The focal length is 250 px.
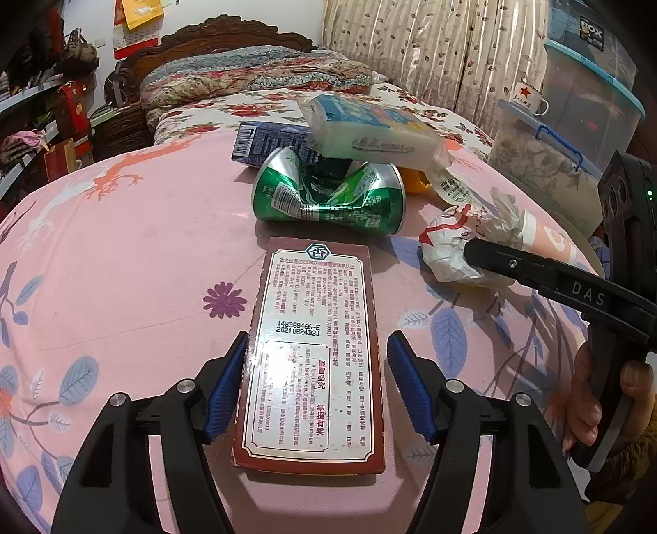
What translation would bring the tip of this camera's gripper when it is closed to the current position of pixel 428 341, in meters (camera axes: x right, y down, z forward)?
(0.066, 0.005, 0.013)

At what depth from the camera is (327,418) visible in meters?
0.087

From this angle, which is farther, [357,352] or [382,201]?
[382,201]

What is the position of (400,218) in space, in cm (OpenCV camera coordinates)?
(5.3, -4.0, 16.4)

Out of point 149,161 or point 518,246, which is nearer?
point 518,246

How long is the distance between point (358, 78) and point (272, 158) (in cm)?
151.2

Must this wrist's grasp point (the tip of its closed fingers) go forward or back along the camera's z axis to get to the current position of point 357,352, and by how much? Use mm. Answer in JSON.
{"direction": "back", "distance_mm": 23}

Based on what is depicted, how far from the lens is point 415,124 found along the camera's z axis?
17.0 cm

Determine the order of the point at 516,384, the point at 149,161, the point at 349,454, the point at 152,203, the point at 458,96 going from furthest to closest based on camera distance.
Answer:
the point at 458,96 > the point at 149,161 > the point at 152,203 > the point at 516,384 > the point at 349,454

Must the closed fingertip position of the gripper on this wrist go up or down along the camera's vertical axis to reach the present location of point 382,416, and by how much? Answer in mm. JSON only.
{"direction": "down", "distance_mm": 21}

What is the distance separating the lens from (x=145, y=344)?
11.6 cm

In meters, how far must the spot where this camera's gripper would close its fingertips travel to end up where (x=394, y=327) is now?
0.047

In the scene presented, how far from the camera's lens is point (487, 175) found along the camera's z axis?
40.2 centimetres

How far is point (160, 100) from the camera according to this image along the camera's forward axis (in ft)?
2.578

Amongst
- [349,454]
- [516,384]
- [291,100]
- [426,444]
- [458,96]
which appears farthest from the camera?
[458,96]

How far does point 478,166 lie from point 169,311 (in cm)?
58.7

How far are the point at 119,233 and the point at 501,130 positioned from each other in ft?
2.888

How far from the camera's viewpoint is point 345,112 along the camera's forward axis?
6.12 inches

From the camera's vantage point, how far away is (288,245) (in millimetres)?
145

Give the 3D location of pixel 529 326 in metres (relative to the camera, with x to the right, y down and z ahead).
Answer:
(0.179, 0.043, 0.161)

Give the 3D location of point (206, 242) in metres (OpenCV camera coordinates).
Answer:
(-0.086, -0.026, 0.173)

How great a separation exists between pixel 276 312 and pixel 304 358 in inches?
1.03

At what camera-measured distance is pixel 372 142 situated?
159mm

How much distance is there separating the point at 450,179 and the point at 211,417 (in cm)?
29.1

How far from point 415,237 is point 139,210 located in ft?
0.857

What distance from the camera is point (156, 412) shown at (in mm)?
62
